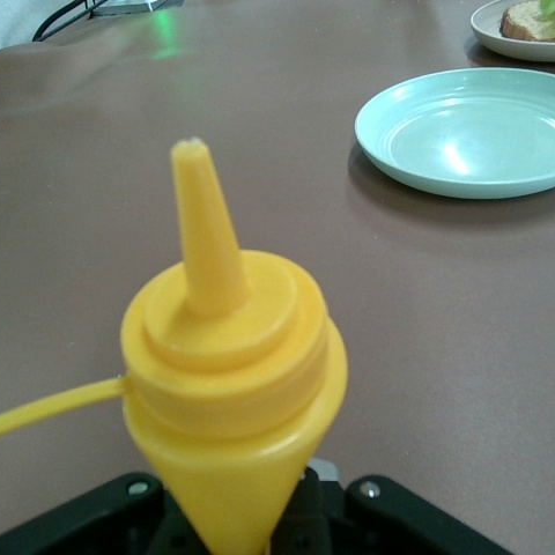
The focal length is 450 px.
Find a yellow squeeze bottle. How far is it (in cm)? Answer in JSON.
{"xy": [234, 353], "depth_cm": 7.6}
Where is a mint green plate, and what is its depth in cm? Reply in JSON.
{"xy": [480, 132], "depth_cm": 38.3}
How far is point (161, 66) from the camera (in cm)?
65.1
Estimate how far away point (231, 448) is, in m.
0.08
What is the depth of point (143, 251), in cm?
34.2
